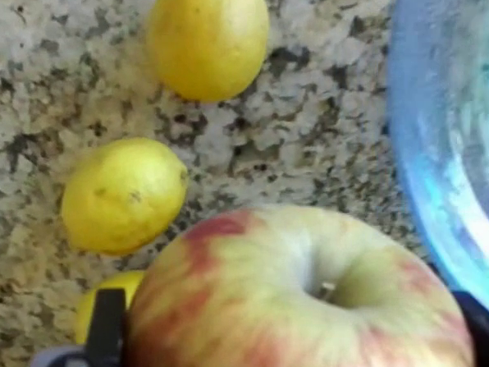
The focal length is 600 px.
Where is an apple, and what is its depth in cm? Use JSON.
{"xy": [299, 339], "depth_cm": 11.4}
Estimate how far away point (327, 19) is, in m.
0.31
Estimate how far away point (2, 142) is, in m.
0.34
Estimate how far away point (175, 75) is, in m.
0.28
